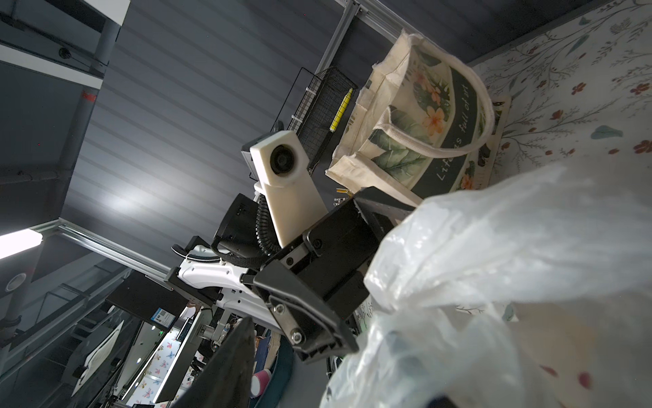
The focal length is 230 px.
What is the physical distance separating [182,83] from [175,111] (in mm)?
83

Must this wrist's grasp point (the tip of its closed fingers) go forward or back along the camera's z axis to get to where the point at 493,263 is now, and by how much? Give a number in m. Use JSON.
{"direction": "back", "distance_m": 0.041}

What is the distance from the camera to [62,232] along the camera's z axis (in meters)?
0.73

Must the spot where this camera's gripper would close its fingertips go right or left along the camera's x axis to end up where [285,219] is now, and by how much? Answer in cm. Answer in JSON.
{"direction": "left", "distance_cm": 2.3}

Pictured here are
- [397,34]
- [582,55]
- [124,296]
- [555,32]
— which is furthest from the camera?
[124,296]

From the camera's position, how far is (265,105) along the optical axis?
0.73m

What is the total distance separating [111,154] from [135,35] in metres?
0.34

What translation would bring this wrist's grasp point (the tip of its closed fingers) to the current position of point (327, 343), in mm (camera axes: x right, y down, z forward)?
(8, 19, 22)

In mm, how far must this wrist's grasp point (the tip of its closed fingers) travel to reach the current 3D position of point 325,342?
30

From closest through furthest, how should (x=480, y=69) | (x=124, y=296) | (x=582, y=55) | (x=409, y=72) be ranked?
(x=409, y=72) → (x=582, y=55) → (x=480, y=69) → (x=124, y=296)

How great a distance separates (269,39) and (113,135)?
557 millimetres

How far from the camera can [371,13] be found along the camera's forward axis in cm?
68.6

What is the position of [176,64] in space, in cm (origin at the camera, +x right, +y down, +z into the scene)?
(-41.7, -37.9, 69.0)

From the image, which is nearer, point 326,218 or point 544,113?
point 326,218

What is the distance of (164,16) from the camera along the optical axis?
663 mm

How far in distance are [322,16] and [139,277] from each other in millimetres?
1034

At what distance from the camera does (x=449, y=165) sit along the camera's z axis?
369 mm

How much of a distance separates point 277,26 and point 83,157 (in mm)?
715

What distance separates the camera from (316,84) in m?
0.71

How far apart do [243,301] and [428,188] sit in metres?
0.42

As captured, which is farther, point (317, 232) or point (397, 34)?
point (397, 34)

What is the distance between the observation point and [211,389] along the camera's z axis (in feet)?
0.22

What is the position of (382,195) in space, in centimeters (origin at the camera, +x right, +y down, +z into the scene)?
(5.3, -0.3, 17.7)

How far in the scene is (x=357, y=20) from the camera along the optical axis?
703 millimetres

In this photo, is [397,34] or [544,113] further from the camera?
[397,34]

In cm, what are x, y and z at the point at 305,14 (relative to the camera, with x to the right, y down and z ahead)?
(-2.5, -52.2, 69.0)

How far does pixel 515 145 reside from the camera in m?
0.40
